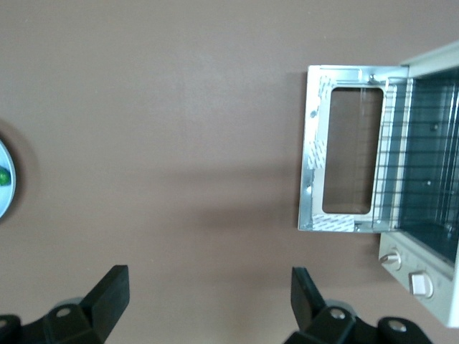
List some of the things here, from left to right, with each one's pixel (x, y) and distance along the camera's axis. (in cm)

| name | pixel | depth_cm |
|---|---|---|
| green vegetable | [5, 179] | 50.2 |
| white plate | [6, 192] | 51.2 |
| white toaster oven | [381, 144] | 47.3 |

